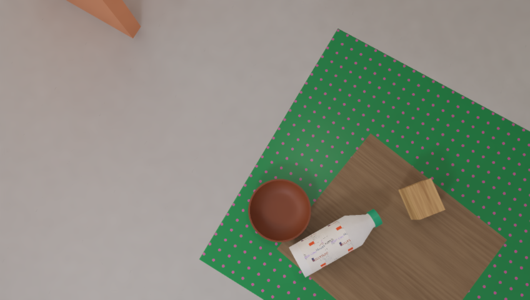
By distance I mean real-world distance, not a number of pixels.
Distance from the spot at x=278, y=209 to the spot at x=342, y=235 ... 13 centimetres
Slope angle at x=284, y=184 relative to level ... 52°
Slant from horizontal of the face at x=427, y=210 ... 0°
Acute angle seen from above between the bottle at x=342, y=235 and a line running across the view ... 29°
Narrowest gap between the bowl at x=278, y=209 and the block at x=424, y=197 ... 17 centimetres
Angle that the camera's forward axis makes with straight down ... 9°
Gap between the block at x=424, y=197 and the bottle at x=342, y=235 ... 6 centimetres
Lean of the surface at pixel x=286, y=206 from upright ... 90°
